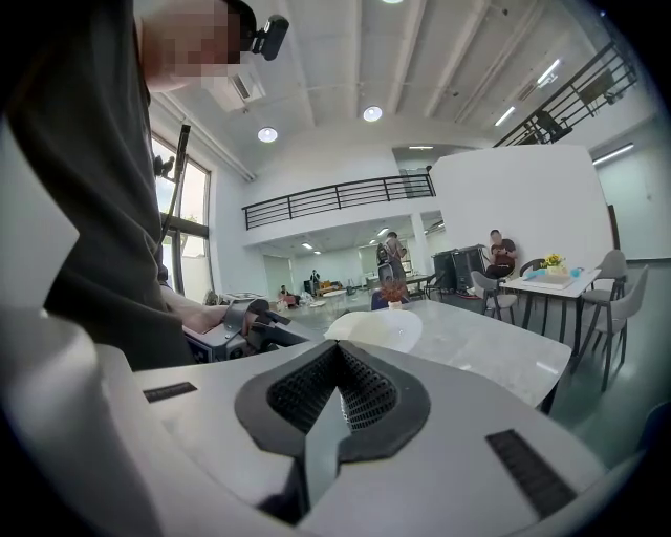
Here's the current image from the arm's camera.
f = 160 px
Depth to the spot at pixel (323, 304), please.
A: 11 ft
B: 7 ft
A: 11 ft
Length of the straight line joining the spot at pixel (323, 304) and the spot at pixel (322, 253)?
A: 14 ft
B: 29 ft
A: 14 ft
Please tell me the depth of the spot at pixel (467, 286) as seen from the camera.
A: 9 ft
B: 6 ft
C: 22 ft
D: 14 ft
A: 9 ft
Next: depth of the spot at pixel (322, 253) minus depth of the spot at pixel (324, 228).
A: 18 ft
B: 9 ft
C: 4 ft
B: 9 ft
